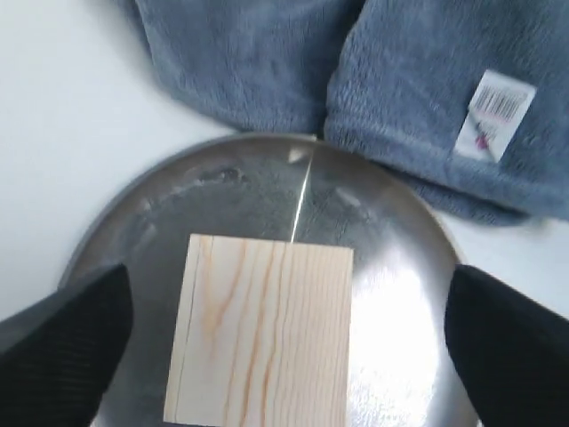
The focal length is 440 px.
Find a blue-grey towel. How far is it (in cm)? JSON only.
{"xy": [400, 107], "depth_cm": 25.5}
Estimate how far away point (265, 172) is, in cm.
29.3
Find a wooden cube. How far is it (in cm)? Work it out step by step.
Pixel: (262, 329)
Endpoints: (176, 328), (348, 342)
Size in the image = √((348 - 176)² + (342 - 328)²) = 173 px
Actual size ≈ 7.7 cm
Distance = focal length · actual size / size in the image = 440 · 7.7 / 173 = 19.6 cm
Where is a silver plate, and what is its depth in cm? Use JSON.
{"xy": [213, 191], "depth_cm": 29.0}
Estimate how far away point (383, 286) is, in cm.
28.1
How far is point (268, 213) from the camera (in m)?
0.288
